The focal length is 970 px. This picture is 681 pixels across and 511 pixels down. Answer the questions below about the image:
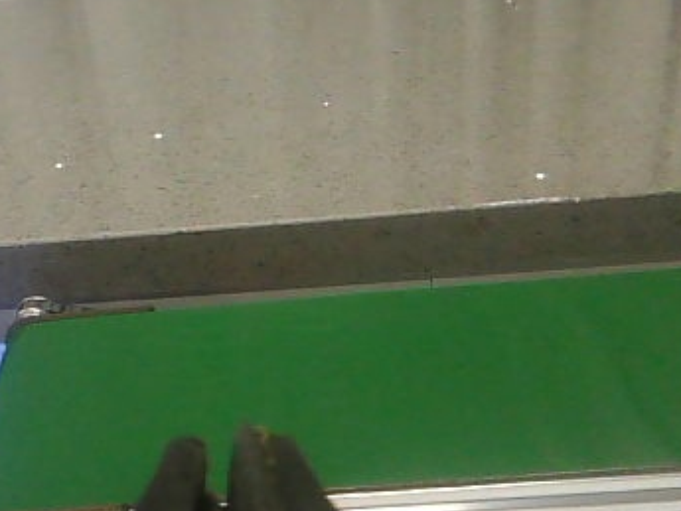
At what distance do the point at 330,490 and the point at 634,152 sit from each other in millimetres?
321

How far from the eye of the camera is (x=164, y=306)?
0.552 m

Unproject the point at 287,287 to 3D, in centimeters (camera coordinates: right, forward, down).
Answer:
(-3.1, 55.9, 1.8)

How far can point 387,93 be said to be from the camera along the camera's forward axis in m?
0.726

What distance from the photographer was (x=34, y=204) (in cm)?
57.7

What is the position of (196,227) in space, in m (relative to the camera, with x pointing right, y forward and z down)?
(-0.081, 0.539, -0.016)

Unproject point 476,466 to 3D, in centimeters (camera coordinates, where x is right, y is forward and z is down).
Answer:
(5.4, 39.1, 8.4)

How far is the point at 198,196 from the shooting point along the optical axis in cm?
57.8

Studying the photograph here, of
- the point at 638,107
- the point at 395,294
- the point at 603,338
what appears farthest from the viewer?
the point at 638,107

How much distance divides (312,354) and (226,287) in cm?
10.9

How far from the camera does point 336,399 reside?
433mm

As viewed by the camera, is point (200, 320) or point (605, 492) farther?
point (200, 320)

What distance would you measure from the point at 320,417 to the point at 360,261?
151 mm

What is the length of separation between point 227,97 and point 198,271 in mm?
234

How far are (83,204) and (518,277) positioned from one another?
257mm

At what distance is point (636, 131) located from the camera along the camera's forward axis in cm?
63.1

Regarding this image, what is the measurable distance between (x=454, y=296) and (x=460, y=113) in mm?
213

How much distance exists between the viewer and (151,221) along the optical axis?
54.8 cm

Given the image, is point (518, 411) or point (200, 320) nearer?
point (518, 411)

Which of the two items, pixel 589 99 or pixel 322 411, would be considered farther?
pixel 589 99

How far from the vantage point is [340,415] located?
423 millimetres

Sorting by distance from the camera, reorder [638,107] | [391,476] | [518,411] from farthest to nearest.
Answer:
[638,107], [518,411], [391,476]

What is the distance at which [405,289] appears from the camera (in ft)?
1.688
